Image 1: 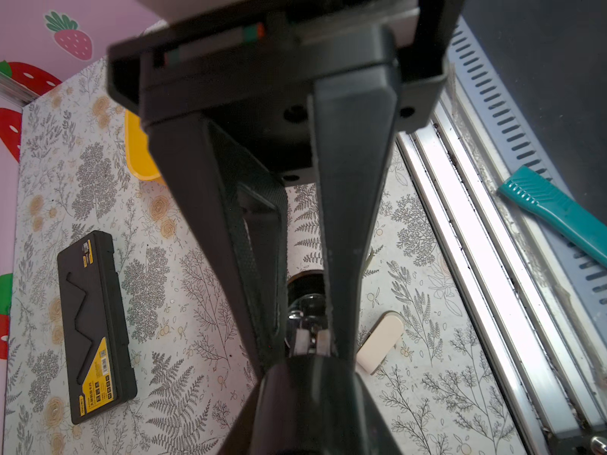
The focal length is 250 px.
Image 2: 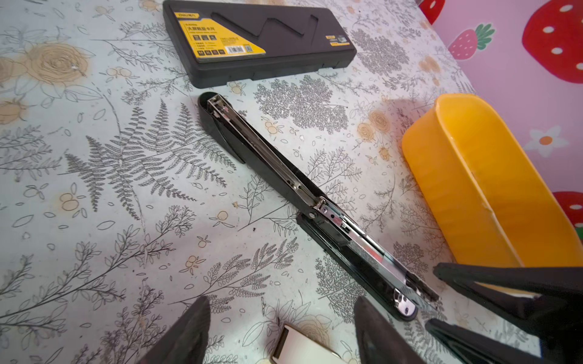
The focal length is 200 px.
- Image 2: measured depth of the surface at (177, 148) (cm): 18.9
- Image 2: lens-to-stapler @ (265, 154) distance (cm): 18.7
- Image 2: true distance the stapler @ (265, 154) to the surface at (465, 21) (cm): 69.6
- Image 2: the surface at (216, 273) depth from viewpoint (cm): 16.5
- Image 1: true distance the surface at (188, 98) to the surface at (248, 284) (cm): 5.0
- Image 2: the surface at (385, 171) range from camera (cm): 27.6
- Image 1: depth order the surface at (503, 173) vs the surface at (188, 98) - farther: surface at (503, 173)
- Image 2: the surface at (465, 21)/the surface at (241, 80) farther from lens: surface at (465, 21)
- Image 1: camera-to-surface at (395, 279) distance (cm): 29.1
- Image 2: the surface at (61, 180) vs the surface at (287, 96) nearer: surface at (61, 180)
